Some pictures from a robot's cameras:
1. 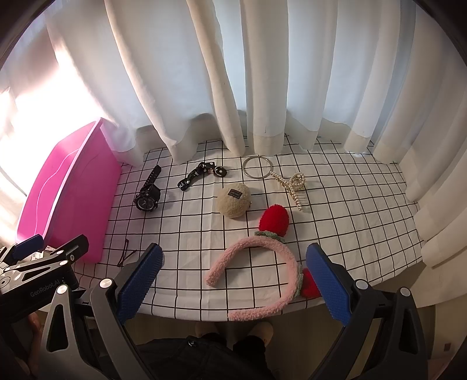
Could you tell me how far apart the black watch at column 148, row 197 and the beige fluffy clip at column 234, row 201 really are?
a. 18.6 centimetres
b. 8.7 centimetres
a. 18.6 centimetres
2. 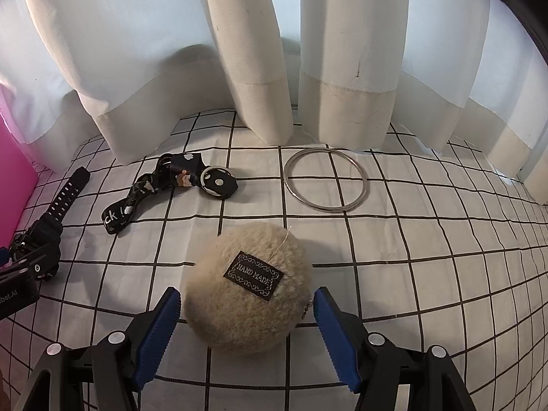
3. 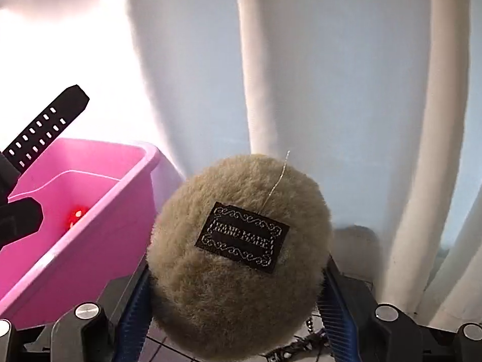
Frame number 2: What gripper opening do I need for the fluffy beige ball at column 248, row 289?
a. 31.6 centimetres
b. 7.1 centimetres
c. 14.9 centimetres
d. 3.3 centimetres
b. 7.1 centimetres
